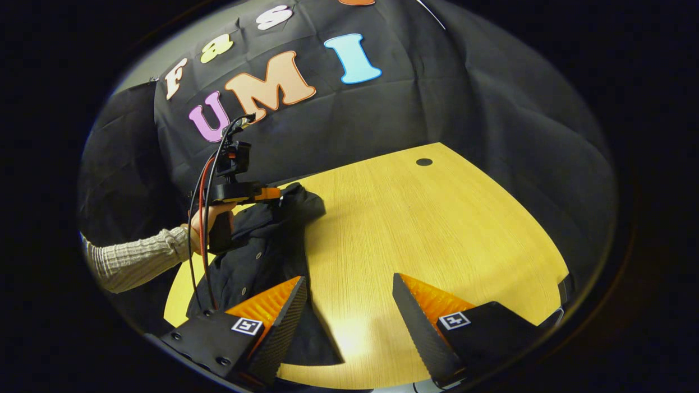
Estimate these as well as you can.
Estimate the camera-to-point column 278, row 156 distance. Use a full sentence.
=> From the lens, point column 278, row 156 is about 0.841m away.
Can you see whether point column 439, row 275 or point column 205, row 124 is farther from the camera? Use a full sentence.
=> Checking point column 439, row 275 against point column 205, row 124, the farther from the camera turns out to be point column 205, row 124.
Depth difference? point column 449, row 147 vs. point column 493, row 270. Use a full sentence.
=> In this image, point column 449, row 147 is behind point column 493, row 270 by roughly 0.515m.
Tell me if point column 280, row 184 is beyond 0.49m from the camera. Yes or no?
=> Yes.
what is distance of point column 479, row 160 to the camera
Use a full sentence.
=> From where the picture was taken, point column 479, row 160 is about 0.762m away.
